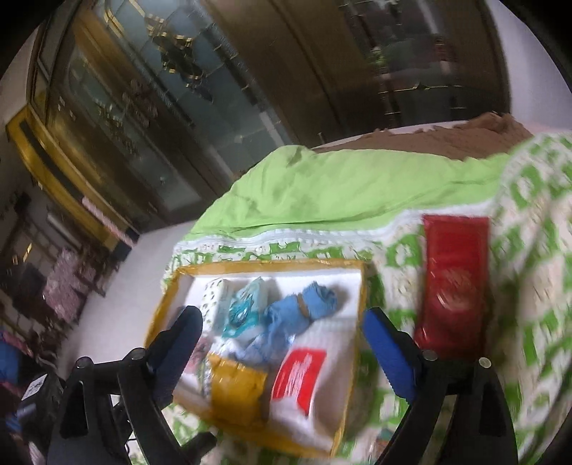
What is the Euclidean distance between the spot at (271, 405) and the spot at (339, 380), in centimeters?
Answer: 6.8
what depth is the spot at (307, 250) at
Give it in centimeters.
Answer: 25.2
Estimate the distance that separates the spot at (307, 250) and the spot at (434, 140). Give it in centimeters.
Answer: 33.6
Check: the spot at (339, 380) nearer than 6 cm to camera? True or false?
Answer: false
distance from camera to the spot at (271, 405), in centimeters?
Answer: 16.0
